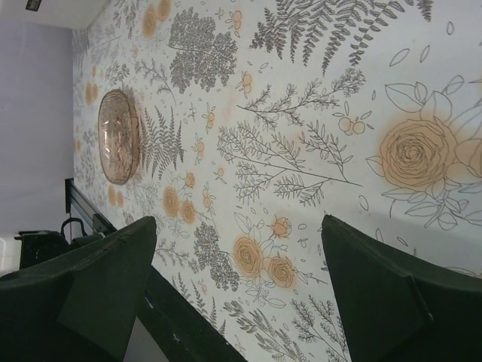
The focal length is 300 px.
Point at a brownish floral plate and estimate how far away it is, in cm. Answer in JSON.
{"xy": [119, 150], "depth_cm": 49.0}
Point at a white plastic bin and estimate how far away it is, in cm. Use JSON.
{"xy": [74, 14], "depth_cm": 49.7}
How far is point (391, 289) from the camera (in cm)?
8.0
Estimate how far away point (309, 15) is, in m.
0.214
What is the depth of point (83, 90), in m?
0.617
